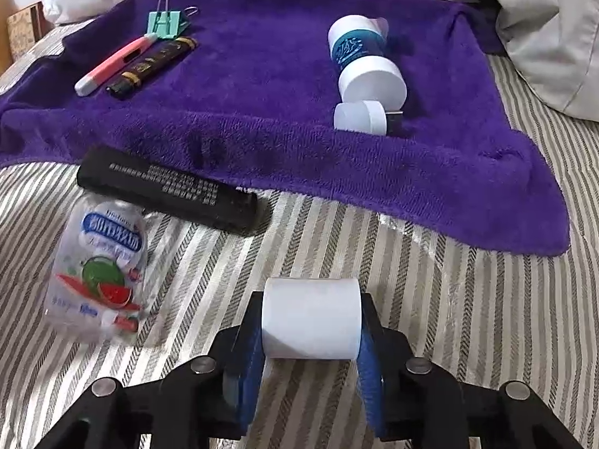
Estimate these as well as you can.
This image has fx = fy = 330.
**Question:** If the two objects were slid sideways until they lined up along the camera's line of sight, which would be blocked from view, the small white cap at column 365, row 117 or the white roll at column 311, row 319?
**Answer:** the small white cap

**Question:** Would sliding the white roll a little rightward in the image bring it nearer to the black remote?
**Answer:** no

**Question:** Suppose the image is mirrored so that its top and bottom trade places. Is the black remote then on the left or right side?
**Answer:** left

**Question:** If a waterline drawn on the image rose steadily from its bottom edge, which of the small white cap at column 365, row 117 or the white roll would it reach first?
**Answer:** the white roll

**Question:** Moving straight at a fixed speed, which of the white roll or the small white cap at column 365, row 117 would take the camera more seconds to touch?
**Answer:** the small white cap

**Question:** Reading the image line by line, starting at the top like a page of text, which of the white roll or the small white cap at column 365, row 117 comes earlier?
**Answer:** the small white cap

